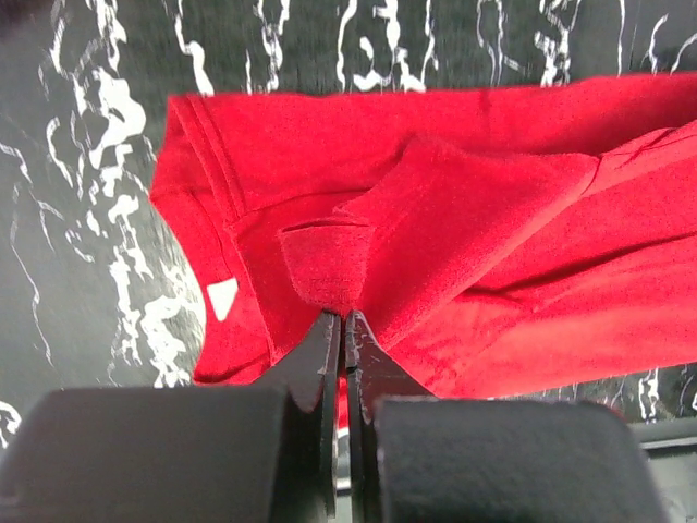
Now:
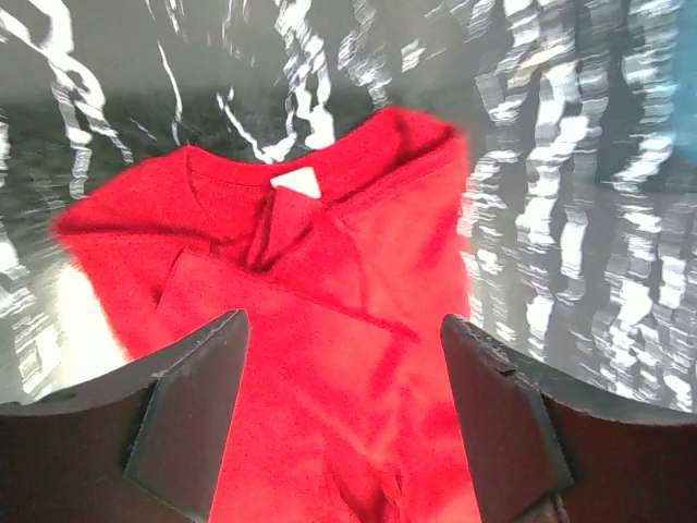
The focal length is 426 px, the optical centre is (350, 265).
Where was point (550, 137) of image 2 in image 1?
out of view
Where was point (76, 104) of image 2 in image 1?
out of view
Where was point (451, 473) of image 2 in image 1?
[654, 177]
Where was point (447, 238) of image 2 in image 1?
out of view
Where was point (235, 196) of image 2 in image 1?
out of view
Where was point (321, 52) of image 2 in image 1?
out of view
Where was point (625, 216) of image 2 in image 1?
out of view
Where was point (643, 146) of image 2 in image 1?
out of view
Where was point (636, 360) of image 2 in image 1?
out of view
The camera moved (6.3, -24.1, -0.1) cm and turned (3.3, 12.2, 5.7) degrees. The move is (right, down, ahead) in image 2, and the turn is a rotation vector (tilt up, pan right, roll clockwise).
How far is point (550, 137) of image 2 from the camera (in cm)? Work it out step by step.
Match in image 1: out of view, so can't triangulate
Depth by eye ≈ 33.8 cm
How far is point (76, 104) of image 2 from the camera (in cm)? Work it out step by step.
Match in image 1: out of view, so can't triangulate
Depth by eye ≈ 22.6 cm
